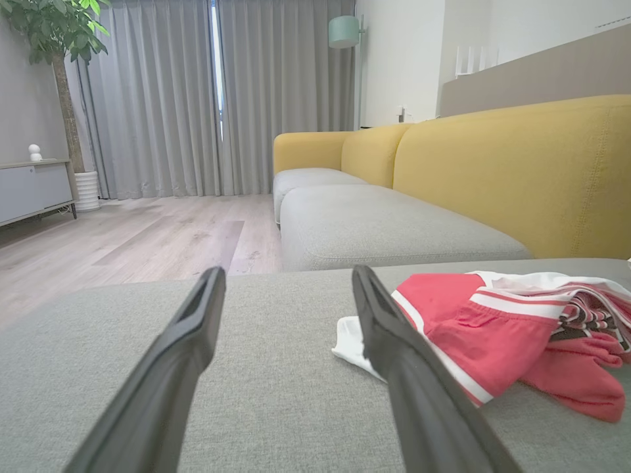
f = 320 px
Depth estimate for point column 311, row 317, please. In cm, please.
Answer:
approximately 35.9 cm
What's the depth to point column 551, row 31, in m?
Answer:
approximately 1.451 m
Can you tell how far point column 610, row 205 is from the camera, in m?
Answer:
approximately 0.711 m
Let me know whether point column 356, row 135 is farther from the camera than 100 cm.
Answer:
yes
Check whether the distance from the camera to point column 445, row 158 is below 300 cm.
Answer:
yes
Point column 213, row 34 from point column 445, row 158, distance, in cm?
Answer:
approximately 317.7 cm
